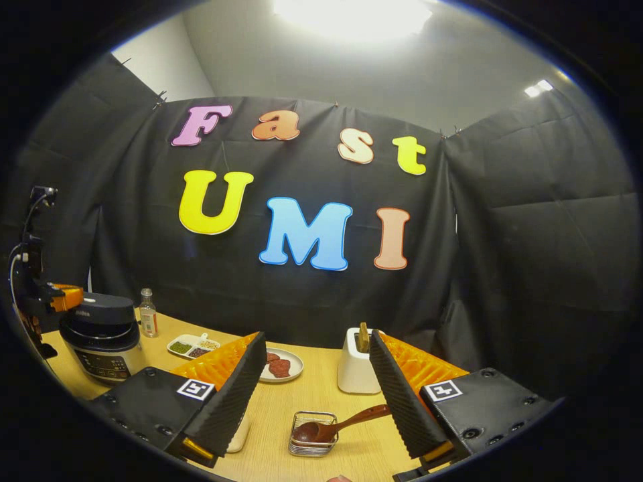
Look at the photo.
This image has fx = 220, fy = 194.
<question>I need to know which is nearer the camera, the point at (337,234) or the point at (442,101).
[A] the point at (442,101)
[B] the point at (337,234)</question>
<answer>B</answer>
<question>What's the length of the vector from the point at (442,101) to the point at (228,366)?
[A] 1229 millimeters
[B] 2324 millimeters</question>
<answer>B</answer>
<question>what's the real distance the point at (190,224) to the point at (430,98)
[A] 2095 millimeters
[B] 476 millimeters
[C] 227 millimeters
[D] 998 millimeters</question>
<answer>A</answer>
<question>Say the depth of the point at (287,276).
[A] 544 millimeters
[B] 1344 millimeters
[C] 855 millimeters
[D] 2111 millimeters</question>
<answer>C</answer>
<question>Quick one: depth of the point at (430,98)?
[A] 661 millimeters
[B] 334 millimeters
[C] 1308 millimeters</question>
<answer>C</answer>
<question>Estimate depth: the point at (190,224).
[A] 452 millimeters
[B] 799 millimeters
[C] 144 millimeters
[D] 255 millimeters</question>
<answer>B</answer>
